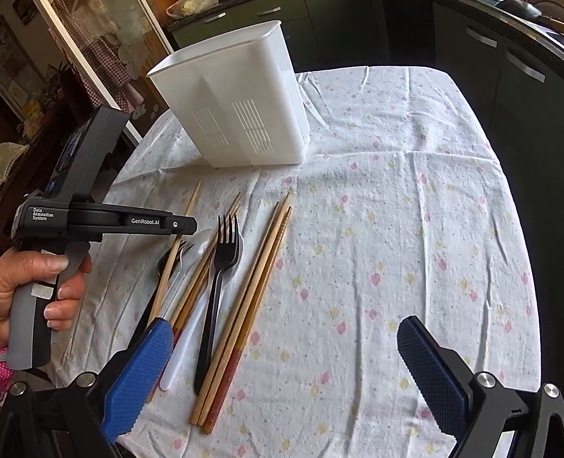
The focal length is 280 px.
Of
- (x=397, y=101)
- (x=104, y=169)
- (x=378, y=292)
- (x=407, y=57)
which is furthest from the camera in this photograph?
(x=104, y=169)

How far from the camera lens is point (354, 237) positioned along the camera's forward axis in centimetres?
24.3

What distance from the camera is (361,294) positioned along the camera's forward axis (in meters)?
0.212

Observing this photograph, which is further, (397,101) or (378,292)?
(397,101)

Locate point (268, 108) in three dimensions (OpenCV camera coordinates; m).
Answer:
(-0.013, -0.118, 0.253)

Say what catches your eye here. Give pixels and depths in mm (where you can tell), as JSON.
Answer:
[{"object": "glass door", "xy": [71, 29]}, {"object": "table", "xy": [418, 264], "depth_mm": 210}, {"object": "white spoon", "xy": [188, 335], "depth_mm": 232}, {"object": "white slotted utensil holder", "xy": [238, 101], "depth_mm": 252}]

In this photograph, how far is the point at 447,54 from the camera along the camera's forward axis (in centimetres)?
67.5

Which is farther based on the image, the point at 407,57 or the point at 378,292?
the point at 407,57

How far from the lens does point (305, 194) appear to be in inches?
11.31

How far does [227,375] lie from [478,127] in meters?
0.395

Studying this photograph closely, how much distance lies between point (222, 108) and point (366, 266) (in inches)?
8.17

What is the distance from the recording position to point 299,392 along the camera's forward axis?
182 millimetres

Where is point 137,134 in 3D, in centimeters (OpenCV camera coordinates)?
(-66.1, -44.6, 110.6)

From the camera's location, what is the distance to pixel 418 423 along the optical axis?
143mm

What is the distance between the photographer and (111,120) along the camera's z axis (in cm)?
17.3

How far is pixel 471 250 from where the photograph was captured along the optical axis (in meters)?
0.200

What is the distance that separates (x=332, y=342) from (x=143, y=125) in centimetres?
135.1

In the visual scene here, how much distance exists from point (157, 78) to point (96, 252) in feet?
0.862
